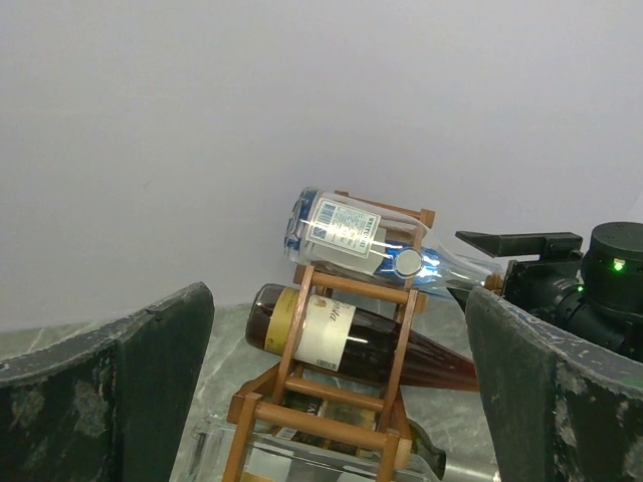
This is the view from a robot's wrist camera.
the spot at pixel column 522, row 133 camera range - 65.5cm
the spot at pixel column 572, row 365 depth estimate - 7.8cm
closest between the spot at pixel column 323, row 462 and the spot at pixel column 106, row 161 - the spot at pixel column 323, row 462
